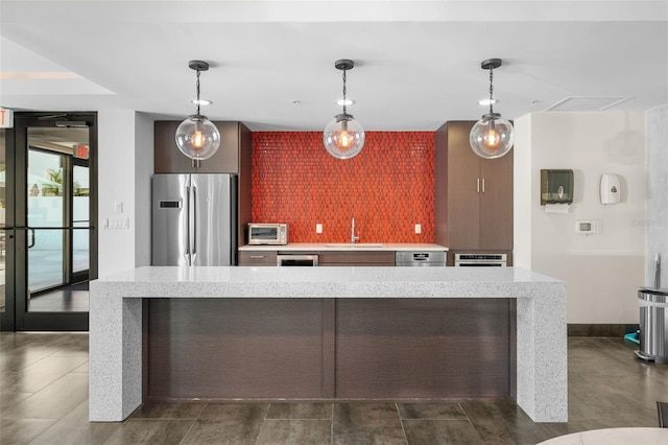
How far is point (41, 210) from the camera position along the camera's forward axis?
17.2ft

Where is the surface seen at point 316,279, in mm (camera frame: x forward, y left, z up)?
(2971, 107, -355)

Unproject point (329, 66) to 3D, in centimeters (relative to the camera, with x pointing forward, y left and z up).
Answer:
(346, 3, 113)

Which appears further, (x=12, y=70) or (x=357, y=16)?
(x=12, y=70)

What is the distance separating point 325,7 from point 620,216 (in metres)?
4.09

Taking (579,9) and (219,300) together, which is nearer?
(579,9)

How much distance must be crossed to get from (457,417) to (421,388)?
33 centimetres

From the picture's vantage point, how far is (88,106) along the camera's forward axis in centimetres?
487

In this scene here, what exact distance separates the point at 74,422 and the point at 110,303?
30.5 inches

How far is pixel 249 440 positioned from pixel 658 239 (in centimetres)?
452

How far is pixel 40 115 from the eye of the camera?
5164 millimetres

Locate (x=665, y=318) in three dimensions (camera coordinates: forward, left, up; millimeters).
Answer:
(4203, -2924, -843)

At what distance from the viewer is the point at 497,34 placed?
2.87m

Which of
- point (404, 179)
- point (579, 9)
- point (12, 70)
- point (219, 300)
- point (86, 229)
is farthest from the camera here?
point (404, 179)

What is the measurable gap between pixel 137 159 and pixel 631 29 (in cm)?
452

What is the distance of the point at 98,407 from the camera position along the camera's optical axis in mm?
2959

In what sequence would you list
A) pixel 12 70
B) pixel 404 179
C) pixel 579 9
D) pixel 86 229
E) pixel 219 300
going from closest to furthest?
pixel 579 9 < pixel 219 300 < pixel 12 70 < pixel 86 229 < pixel 404 179

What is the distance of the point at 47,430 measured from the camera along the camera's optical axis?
2842mm

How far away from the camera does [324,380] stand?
10.6 feet

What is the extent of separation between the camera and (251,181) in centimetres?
618

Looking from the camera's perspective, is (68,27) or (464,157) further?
(464,157)

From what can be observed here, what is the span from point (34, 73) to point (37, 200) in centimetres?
143

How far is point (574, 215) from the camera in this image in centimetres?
510
